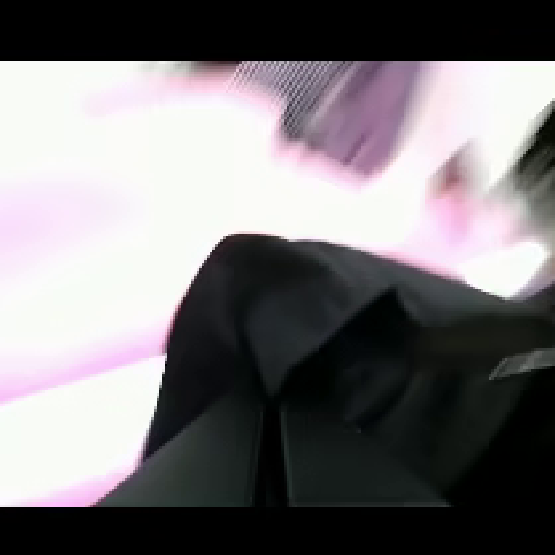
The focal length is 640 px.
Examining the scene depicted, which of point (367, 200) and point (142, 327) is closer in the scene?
point (142, 327)

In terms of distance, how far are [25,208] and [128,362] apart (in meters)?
0.249

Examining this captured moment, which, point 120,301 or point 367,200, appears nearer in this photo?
point 120,301

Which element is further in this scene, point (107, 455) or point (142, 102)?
point (142, 102)

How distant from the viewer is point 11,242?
73.1 centimetres

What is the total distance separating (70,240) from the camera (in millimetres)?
760

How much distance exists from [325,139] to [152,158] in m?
0.410

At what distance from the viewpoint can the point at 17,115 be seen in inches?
33.72

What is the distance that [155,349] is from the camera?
0.699 metres

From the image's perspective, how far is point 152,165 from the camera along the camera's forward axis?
0.886m

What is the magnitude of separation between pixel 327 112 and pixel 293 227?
0.390m

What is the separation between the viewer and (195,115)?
97.4 cm

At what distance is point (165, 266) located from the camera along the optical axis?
2.555 ft

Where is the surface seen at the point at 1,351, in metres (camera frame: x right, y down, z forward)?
(-0.281, 0.076, 0.638)

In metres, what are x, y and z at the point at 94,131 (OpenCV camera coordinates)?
(-0.255, -0.203, 0.885)

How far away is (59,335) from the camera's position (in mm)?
671

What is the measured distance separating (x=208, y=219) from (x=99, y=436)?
347 mm

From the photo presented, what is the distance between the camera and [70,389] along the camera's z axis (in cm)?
63.6

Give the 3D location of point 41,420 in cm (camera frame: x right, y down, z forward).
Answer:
(-22.8, 13.8, 60.5)

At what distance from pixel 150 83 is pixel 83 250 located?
1.155 ft

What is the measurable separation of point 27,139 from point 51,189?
0.093 m
